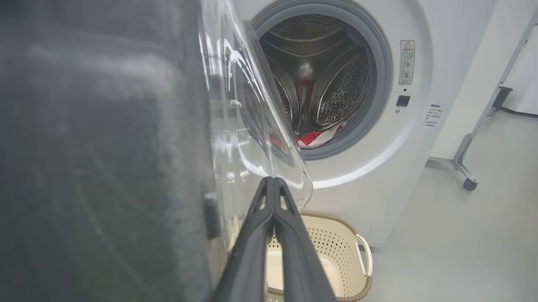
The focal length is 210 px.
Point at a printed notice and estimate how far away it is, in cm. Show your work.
Location: (406, 44)
Endpoints: (406, 83), (408, 40)
Size in the image = √((408 − 406)² + (83 − 40)²) = 43 px
True size ≈ 7.4 cm
Distance from the camera = focal length × true size / size in the image = 210 × 7.4 / 43 = 36.1 cm
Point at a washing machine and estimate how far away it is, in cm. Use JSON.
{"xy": [380, 53], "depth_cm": 36.2}
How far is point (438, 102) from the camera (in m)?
0.380
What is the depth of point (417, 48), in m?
0.348
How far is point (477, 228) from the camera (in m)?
0.726
